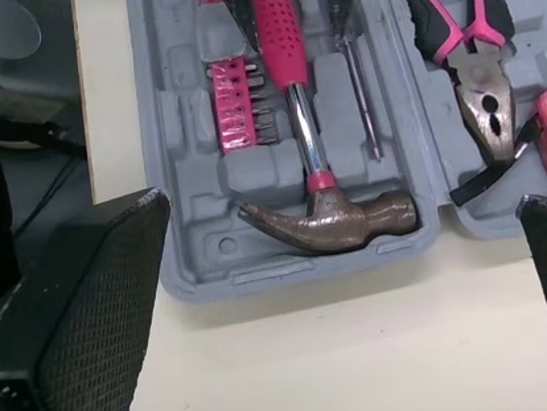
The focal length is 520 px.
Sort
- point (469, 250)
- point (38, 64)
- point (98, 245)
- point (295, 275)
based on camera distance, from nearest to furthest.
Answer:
1. point (98, 245)
2. point (295, 275)
3. point (469, 250)
4. point (38, 64)

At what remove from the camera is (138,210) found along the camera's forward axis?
8.6cm

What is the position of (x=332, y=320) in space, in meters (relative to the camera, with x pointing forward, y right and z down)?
(0.230, 0.026, 0.051)

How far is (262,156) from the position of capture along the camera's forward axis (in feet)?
0.748

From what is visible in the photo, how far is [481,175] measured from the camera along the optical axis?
8.66 inches

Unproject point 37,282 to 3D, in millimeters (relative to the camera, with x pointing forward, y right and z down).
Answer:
(65, -29, 9)

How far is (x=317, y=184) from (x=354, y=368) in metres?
0.081

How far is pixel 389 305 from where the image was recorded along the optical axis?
0.230m

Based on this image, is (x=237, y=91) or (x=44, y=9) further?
(x=44, y=9)

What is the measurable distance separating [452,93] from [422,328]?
4.23 inches

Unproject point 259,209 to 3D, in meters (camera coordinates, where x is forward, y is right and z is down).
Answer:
(0.221, -0.006, 0.002)

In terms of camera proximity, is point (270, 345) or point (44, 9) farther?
point (44, 9)

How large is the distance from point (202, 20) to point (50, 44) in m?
0.169

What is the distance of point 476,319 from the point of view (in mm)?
226

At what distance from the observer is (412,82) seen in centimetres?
23.2

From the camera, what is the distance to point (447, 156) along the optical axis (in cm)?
22.2

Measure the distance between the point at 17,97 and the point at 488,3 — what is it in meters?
0.297

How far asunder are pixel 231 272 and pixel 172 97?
86 mm

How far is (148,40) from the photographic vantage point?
245 millimetres

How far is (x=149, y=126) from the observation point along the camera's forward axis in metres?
0.232

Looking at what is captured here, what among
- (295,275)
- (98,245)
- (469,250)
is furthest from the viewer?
(469,250)

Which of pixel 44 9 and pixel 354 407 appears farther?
pixel 44 9

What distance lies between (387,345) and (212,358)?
0.076 meters
